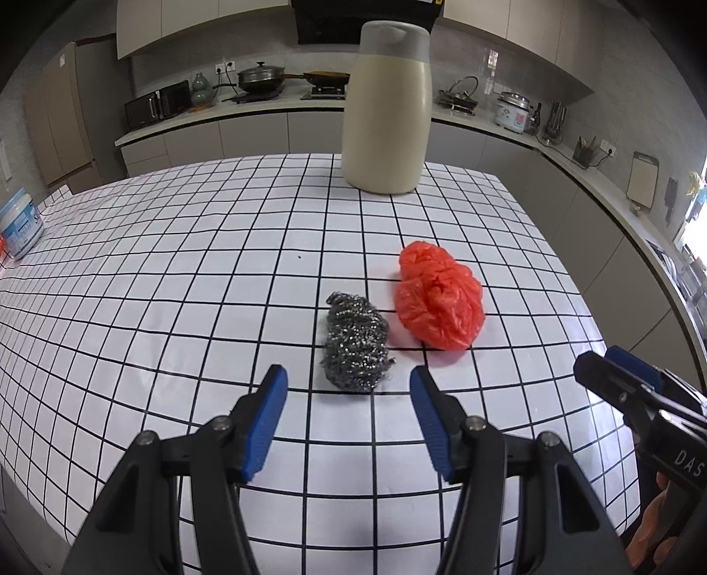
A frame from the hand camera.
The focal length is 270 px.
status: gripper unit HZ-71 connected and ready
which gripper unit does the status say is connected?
The connected gripper unit is HZ-71.
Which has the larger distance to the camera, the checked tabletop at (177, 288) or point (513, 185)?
Point (513, 185).
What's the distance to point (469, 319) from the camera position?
19.4 centimeters.
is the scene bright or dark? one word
Bright
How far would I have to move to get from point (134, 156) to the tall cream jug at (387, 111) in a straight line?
203.4 centimeters.
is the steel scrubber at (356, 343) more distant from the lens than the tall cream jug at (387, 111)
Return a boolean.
False
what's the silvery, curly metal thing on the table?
a steel wool scrubber
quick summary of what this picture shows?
A gripper is reaching over a table in a kitchen, with a few household items on the table and counters behind it.
